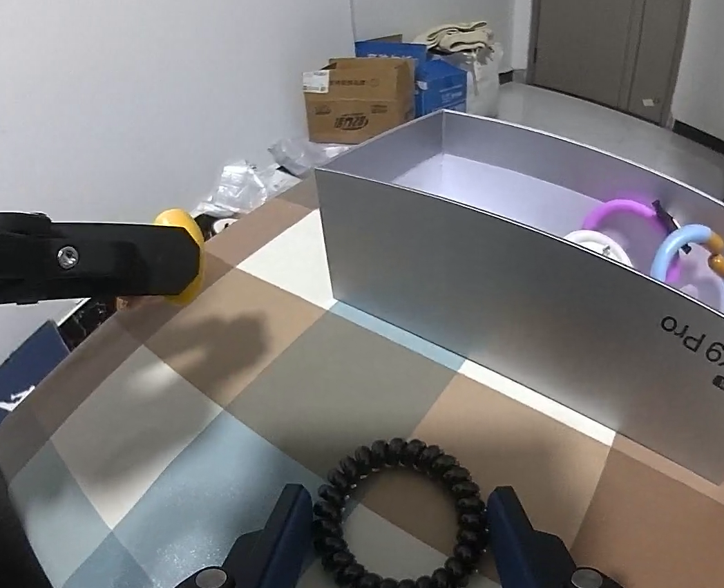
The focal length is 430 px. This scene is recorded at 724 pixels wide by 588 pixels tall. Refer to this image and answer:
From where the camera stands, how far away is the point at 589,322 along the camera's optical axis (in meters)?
0.113

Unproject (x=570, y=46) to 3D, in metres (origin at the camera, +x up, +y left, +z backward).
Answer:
(1.478, -1.093, -1.914)

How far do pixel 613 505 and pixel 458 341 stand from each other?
0.268ft

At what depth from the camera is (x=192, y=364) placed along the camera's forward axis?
168 mm

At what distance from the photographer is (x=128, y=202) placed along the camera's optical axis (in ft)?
2.830

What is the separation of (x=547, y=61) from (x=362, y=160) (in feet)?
8.342

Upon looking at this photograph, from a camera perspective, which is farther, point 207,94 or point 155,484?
point 207,94

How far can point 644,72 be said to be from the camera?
170.7 centimetres

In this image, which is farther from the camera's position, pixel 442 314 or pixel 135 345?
pixel 135 345

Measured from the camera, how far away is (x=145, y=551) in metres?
0.107

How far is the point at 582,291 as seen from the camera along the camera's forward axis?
11.0 centimetres

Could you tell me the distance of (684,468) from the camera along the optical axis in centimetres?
11.0

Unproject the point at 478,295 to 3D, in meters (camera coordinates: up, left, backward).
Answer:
(0.000, -0.038, -0.137)

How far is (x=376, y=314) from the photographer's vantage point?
7.01 inches

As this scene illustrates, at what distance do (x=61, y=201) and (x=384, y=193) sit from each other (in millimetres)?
880

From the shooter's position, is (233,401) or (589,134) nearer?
(233,401)

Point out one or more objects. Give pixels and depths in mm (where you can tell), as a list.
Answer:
- black coil hair tie [399,524]
- silver box [527,320]: 129 mm
- checked tablecloth [224,402]: 151 mm

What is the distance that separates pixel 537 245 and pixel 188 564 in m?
0.141
